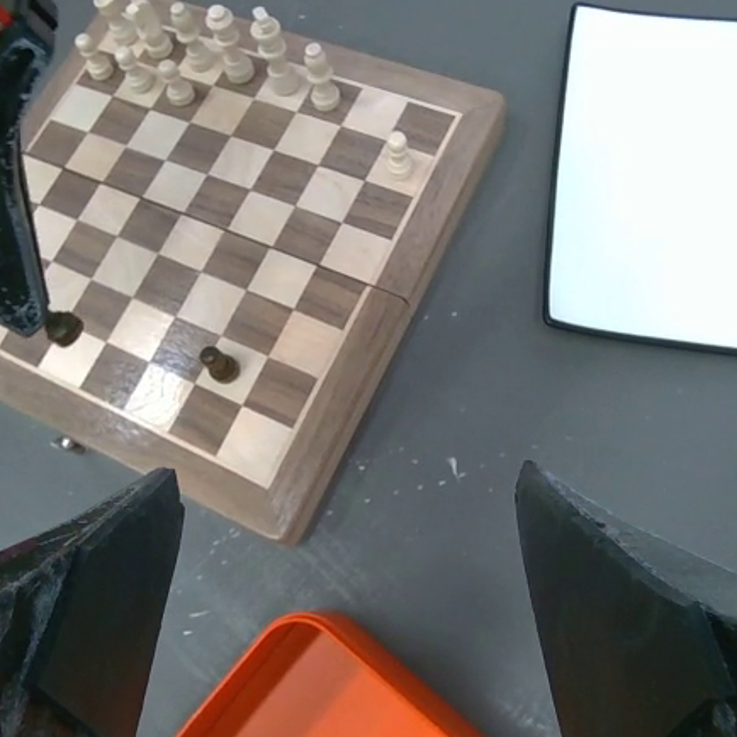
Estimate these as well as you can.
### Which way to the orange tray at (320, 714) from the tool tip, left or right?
left

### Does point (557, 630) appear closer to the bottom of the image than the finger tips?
yes

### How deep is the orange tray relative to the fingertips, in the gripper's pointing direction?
approx. 7 mm

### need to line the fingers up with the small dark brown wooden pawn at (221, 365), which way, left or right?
left

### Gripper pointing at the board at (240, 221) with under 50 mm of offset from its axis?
no

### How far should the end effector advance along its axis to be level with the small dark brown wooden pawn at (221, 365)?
approx. 156 mm

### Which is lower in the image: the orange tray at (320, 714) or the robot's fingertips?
the orange tray at (320, 714)

